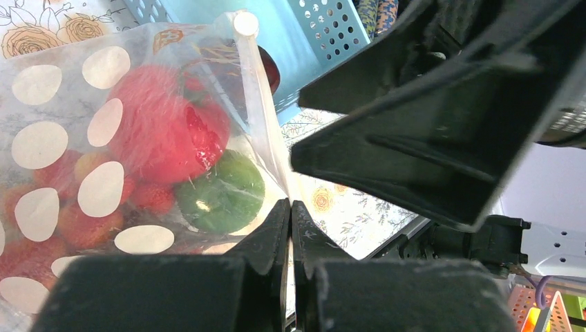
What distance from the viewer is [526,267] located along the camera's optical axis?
0.392m

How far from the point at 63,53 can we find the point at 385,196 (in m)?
0.286

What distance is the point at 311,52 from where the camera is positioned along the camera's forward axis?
40.8 cm

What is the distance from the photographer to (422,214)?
0.122 m

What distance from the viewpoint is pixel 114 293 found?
0.102ft

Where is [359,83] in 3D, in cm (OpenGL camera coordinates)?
(4.4, 5.8, -20.0)

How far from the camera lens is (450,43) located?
0.572ft

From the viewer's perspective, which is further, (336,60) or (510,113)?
(336,60)

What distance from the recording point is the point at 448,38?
17.4 cm

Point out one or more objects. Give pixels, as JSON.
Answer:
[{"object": "zip-top bag", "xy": [66, 149]}]

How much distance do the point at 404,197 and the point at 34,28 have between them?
12.23 inches

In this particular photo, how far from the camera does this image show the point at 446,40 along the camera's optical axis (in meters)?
0.176

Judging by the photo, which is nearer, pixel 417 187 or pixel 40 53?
pixel 417 187

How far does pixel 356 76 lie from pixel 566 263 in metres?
0.380

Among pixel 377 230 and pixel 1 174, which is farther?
pixel 377 230

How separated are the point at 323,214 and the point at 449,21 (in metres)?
0.277

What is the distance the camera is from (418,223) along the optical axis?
52.2 centimetres

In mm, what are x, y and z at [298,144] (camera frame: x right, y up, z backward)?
(2, 10, -124)
